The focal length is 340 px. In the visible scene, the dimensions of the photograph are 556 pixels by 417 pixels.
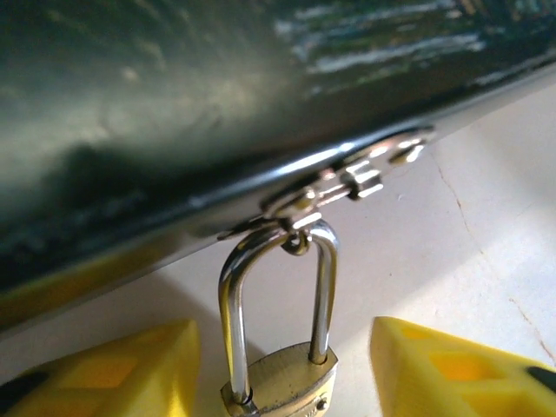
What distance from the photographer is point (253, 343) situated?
0.343 feet

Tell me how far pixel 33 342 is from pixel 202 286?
0.144 feet

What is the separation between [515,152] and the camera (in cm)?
17.6

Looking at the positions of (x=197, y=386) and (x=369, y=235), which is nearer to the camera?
(x=197, y=386)

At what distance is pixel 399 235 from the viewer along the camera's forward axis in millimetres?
135

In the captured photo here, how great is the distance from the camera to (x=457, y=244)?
0.146m

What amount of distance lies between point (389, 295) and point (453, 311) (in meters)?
0.031

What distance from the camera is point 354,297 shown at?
121 mm

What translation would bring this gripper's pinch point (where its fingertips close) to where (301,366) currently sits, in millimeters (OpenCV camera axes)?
(4, 5, -9)

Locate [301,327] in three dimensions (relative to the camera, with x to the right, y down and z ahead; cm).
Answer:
(0.7, 3.9, 11.1)

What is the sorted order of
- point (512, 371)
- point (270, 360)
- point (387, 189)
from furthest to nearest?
point (387, 189) → point (270, 360) → point (512, 371)

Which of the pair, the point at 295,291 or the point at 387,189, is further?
the point at 387,189

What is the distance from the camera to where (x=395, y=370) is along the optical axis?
0.074 m

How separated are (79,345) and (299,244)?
0.226 feet

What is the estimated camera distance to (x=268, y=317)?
108 mm

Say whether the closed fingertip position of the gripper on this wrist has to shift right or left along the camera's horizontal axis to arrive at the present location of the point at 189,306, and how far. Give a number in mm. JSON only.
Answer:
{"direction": "left", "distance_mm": 28}

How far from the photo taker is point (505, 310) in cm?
14.7

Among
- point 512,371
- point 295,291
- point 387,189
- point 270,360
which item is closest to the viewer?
point 512,371

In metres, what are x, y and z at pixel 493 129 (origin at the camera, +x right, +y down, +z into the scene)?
(0.111, -0.041, 0.174)

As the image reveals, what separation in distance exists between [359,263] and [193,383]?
69mm

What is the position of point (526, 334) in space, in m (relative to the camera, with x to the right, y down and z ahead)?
(0.108, 0.056, 0.148)

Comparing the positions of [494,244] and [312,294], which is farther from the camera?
[494,244]

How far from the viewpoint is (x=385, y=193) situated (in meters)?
0.137

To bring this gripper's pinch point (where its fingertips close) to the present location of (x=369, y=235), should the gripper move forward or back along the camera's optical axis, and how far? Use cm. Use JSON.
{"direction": "forward", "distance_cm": 3.6}

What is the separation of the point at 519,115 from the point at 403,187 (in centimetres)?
10.0

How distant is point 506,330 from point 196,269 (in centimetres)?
13.3

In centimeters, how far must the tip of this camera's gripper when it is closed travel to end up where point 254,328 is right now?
1.5
